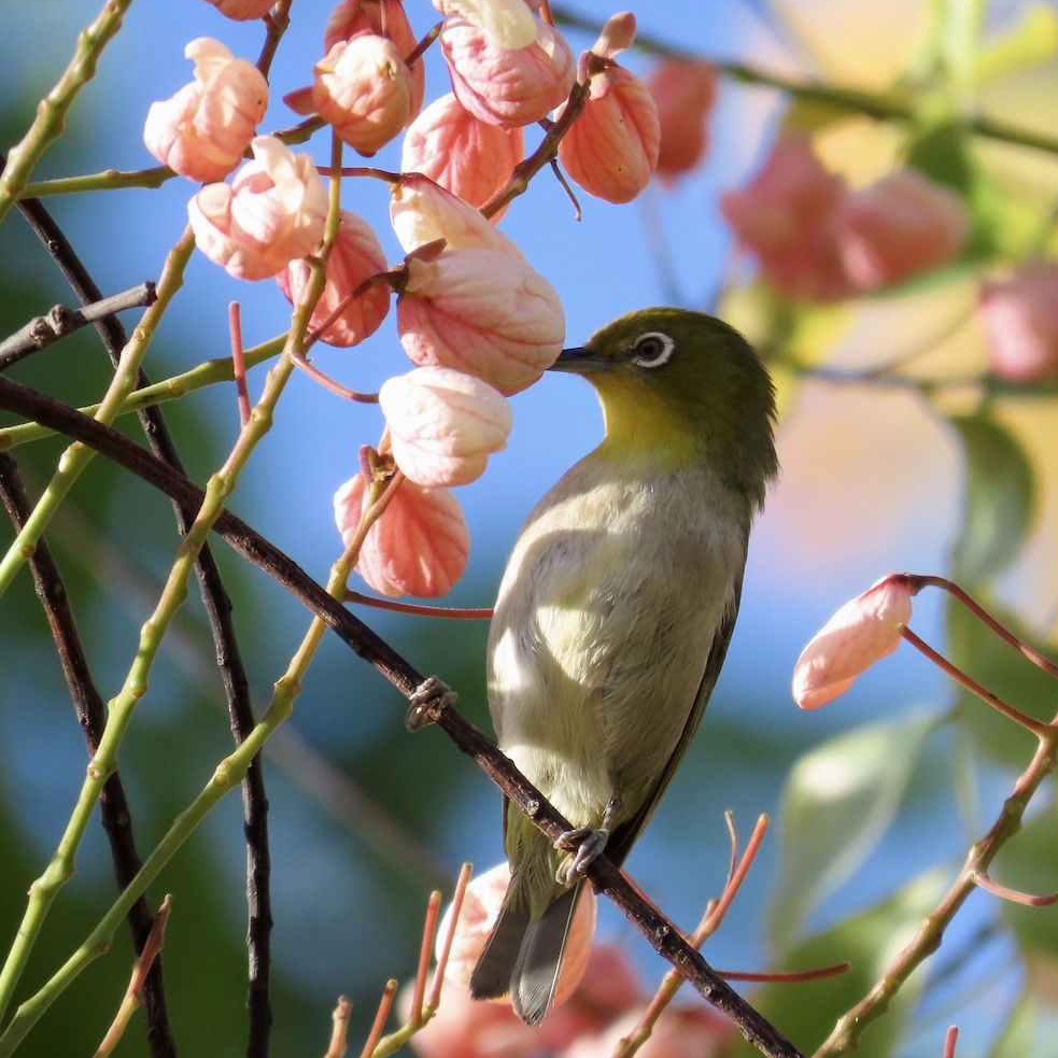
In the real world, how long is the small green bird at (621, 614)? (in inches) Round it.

4 inches

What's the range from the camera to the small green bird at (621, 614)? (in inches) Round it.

13 inches

